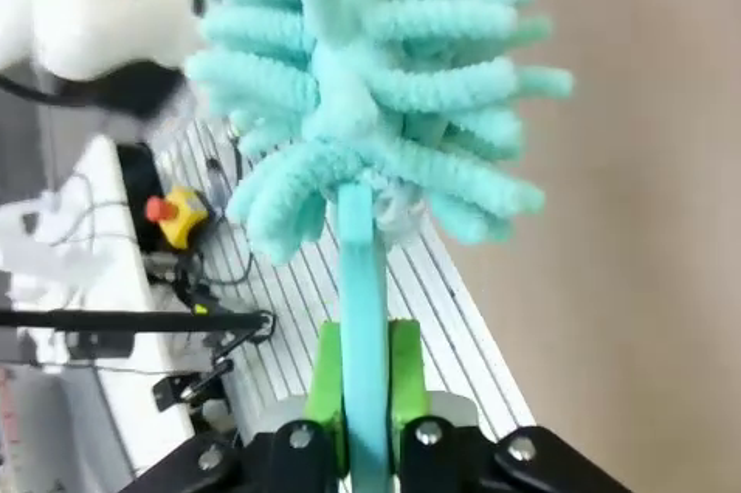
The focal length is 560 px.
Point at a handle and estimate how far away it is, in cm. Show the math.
Position in the image: (363, 286)
Opposite edges: (341, 375), (390, 373)
Apparent size = sqrt((390 - 341)**2 + (375 - 373)**2) = 49 px
Actual size ~ 1.0 cm
Depth = focal length * actual size / apparent size = 560 * 1.0 / 49 = 11.4 cm
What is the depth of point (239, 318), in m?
0.660
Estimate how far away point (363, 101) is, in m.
0.097
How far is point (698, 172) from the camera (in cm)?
38.2
